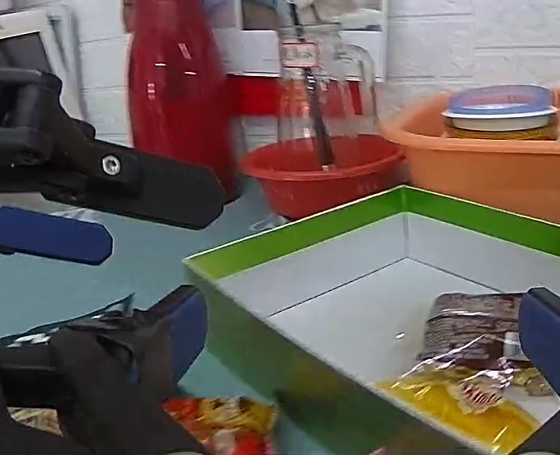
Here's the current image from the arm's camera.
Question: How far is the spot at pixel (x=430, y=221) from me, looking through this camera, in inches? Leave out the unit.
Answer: 19.1

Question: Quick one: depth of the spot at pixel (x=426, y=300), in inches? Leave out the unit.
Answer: 17.6

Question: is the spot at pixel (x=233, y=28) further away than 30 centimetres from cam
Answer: Yes

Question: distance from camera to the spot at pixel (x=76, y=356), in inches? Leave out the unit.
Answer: 3.3

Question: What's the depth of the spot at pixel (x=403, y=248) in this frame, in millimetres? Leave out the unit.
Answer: 518

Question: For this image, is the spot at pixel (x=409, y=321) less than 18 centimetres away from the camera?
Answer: No

